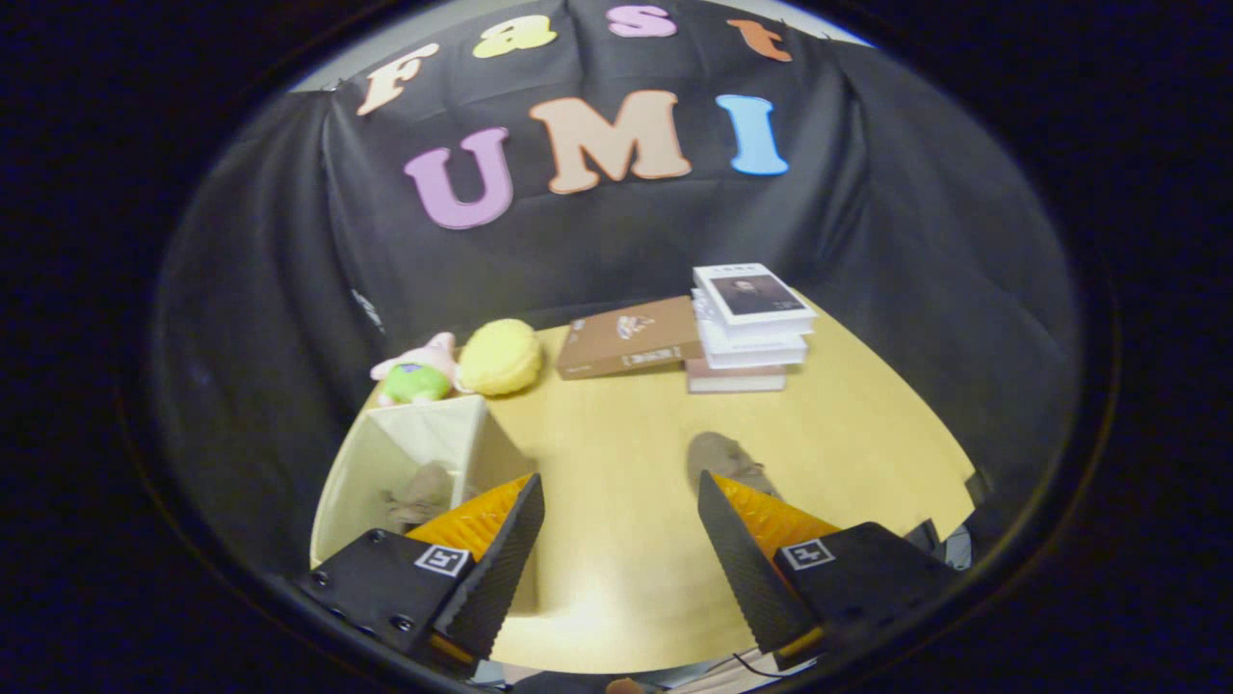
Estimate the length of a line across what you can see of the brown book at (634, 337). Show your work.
True size ≈ 26.4 cm
Edges: (559, 354), (695, 325)
Apparent size = √((695 − 559)² + (354 − 325)²) = 139 px
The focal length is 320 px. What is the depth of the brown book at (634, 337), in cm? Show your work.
Distance from the camera = focal length × true size ÷ apparent size = 320 × 26.4 ÷ 139 = 60.8 cm
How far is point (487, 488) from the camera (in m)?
0.269
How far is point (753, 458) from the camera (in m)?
0.398
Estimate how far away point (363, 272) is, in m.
0.696
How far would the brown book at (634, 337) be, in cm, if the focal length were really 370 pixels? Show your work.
Distance from the camera = focal length × true size ÷ apparent size = 370 × 26.4 ÷ 139 = 70.3 cm
